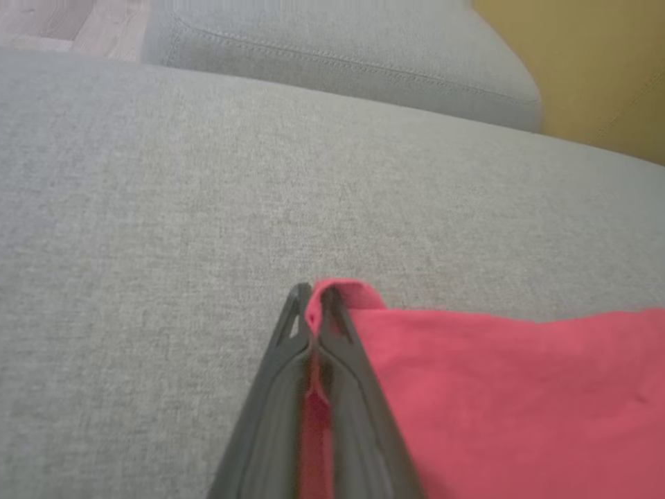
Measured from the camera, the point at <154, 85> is 0.20 m away.
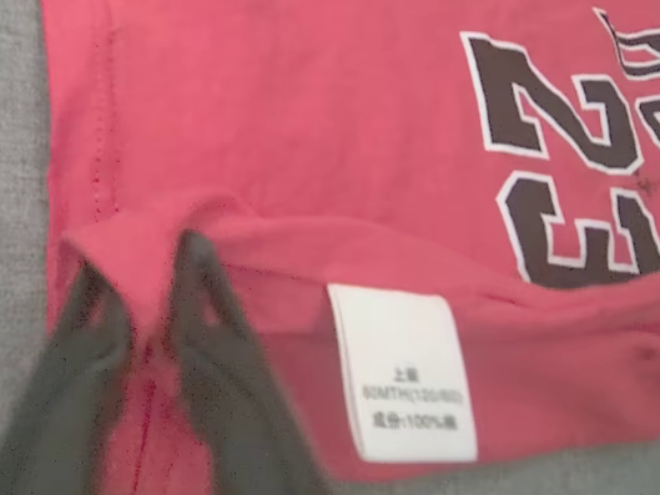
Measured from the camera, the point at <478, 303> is 0.15 m away.
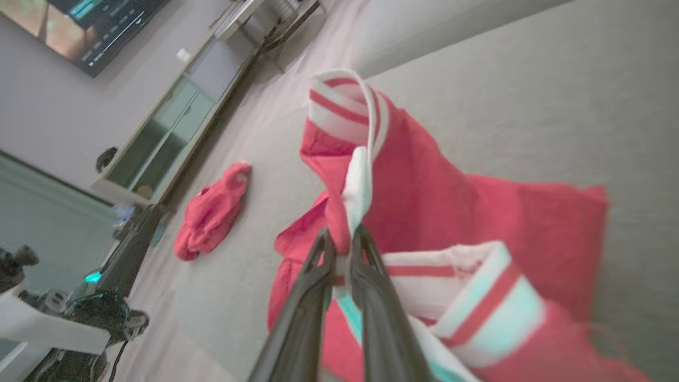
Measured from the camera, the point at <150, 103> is 2.13 m away.
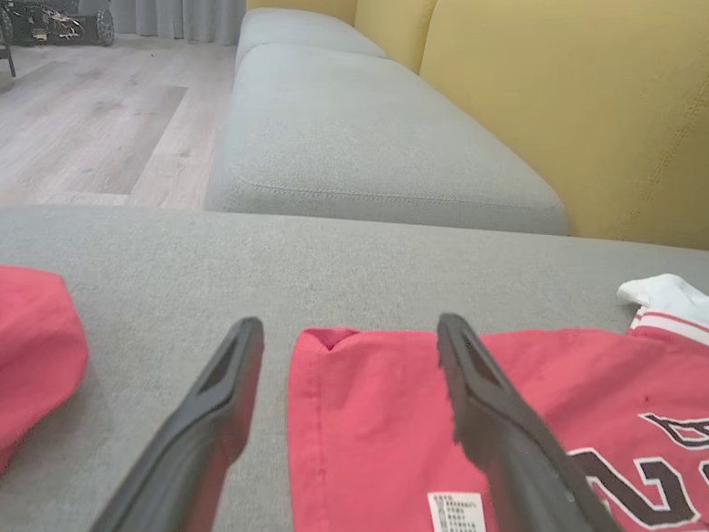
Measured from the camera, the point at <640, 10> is 0.69 m away.
